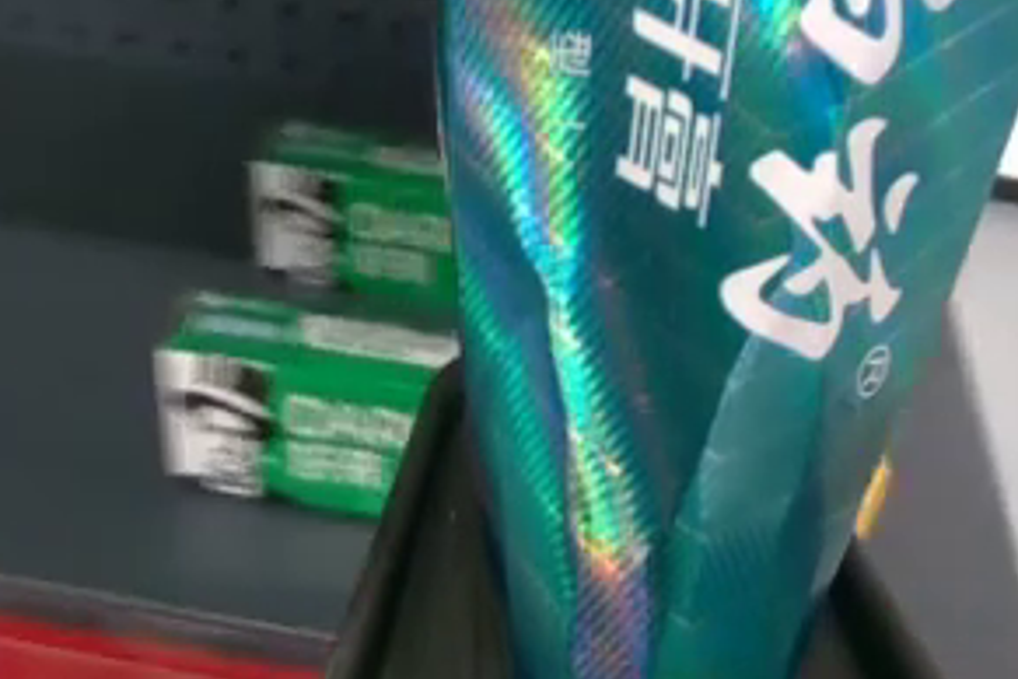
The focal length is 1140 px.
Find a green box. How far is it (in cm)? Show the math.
Pixel: (292, 386)
Edges: (279, 496), (313, 314)
Apparent size = √((313 − 279)² + (496 − 314)²) = 185 px
Real size ≈ 5.1 cm
Depth = focal length × real size / apparent size = 1140 × 5.1 / 185 = 31.4 cm
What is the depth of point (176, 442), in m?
0.305
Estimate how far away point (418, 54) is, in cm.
48.5
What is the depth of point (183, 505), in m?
0.311
